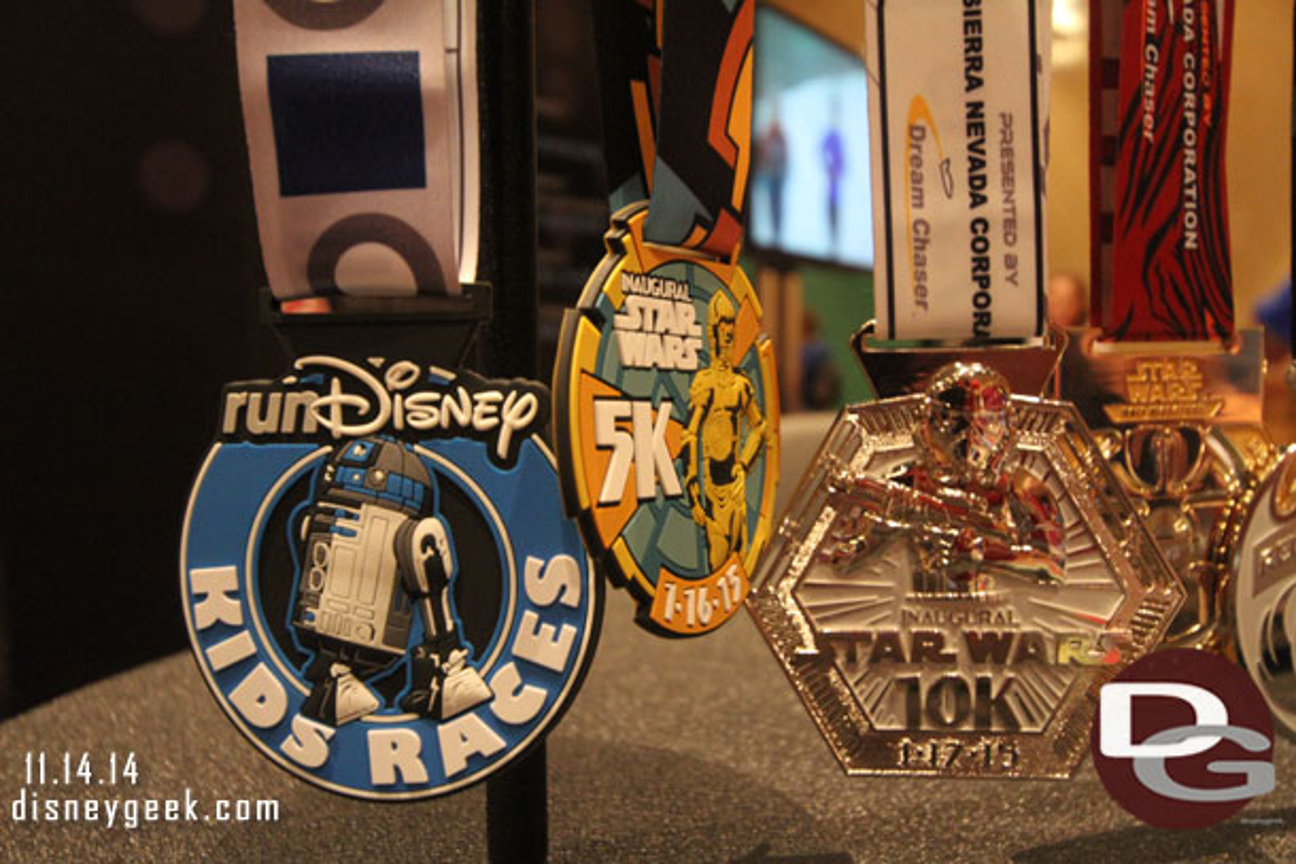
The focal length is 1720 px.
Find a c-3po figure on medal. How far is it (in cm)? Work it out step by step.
Position in the image: (721, 440)
Opposite edges: (717, 569), (721, 291)
Span in the image = √((721 - 717)² + (569 - 291)²) = 278 px
True span ≈ 5.1 cm
Distance = focal length · true span / span in the image = 1720 · 5.1 / 278 = 31.6 cm
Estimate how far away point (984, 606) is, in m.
0.304
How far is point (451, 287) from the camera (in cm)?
29.4
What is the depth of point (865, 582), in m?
0.304
